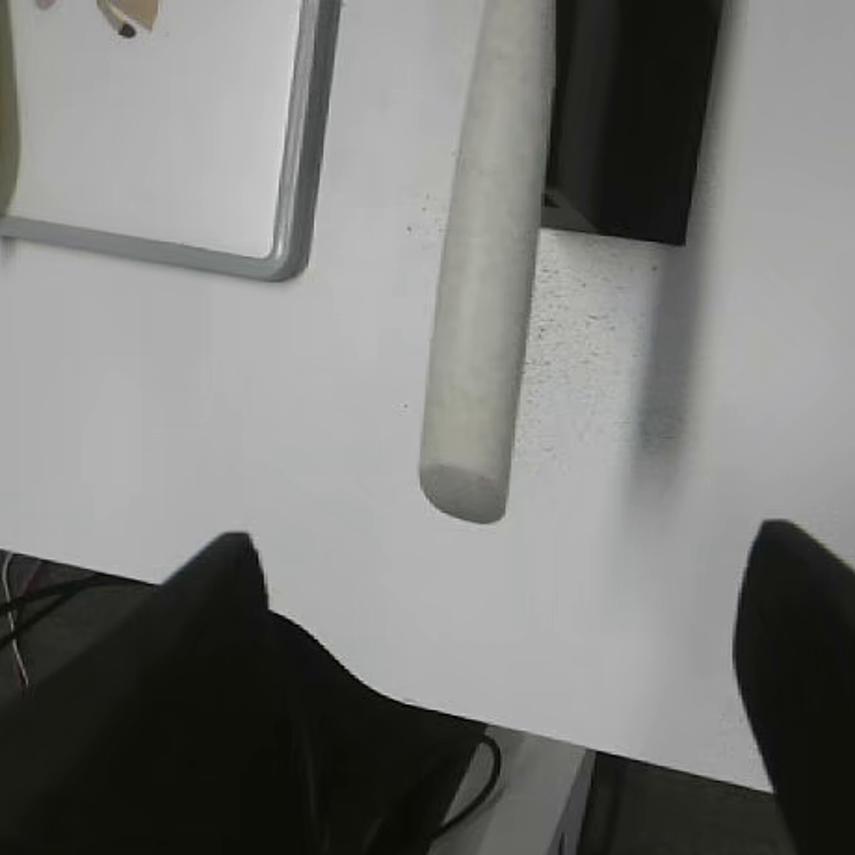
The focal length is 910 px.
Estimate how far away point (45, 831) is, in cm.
6.6
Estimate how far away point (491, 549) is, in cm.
34.0
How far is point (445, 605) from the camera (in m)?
0.345
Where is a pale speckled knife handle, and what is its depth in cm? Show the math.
Pixel: (487, 264)
Opposite edges: (444, 253), (535, 263)
Apparent size = sqrt((535 - 444)^2 + (263 - 253)^2) = 92 px
Real size ≈ 1.9 cm
Depth = focal length * real size / apparent size = 910 * 1.9 / 92 = 18.8 cm
